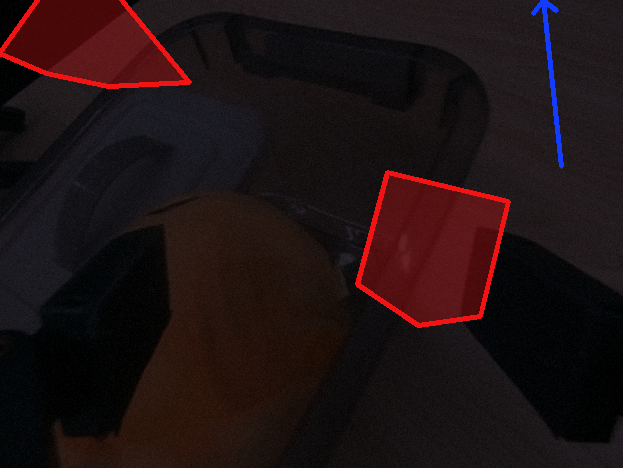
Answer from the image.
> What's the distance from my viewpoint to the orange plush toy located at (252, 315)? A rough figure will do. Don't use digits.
fifteen centimetres
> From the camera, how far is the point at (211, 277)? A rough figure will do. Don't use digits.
fifteen centimetres
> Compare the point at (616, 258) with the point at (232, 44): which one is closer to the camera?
the point at (232, 44)
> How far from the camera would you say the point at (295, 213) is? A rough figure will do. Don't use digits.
twenty-nine centimetres
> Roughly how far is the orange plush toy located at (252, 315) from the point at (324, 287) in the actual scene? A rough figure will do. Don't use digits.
four centimetres
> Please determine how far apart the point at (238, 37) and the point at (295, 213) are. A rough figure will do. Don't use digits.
twelve centimetres
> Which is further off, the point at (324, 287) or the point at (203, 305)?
the point at (324, 287)
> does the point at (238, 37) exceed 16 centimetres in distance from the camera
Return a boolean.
true
